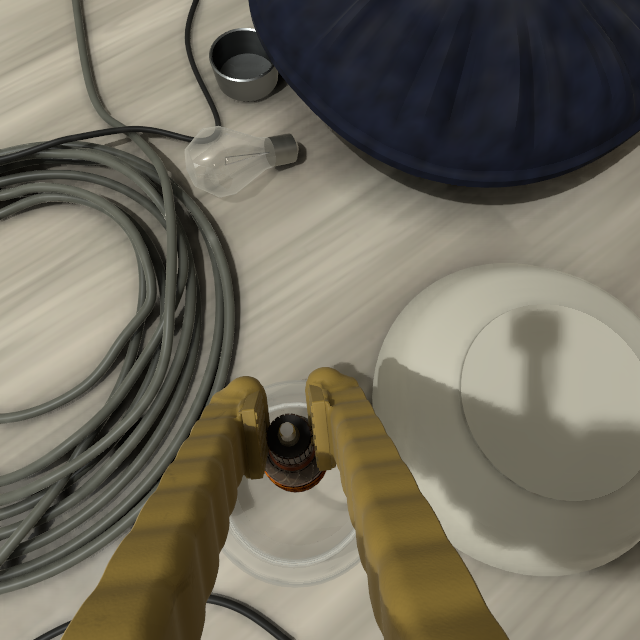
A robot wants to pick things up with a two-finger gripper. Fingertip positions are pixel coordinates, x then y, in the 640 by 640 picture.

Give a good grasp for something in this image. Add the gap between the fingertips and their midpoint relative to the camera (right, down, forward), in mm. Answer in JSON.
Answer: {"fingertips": [[249, 158], [310, 153]], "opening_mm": 57, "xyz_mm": [-38, -155, 418]}

